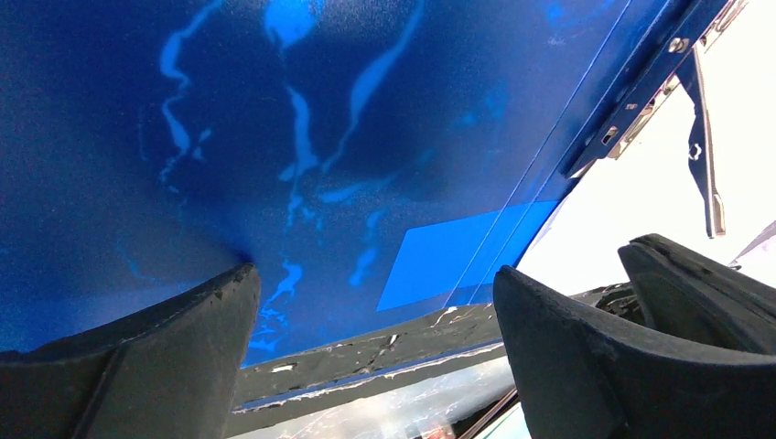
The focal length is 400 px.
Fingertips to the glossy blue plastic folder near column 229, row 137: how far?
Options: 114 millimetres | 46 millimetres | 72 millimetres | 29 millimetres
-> 72 millimetres
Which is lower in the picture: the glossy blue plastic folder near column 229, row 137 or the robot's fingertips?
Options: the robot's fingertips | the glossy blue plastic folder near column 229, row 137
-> the robot's fingertips
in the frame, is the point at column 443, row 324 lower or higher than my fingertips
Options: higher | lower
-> lower
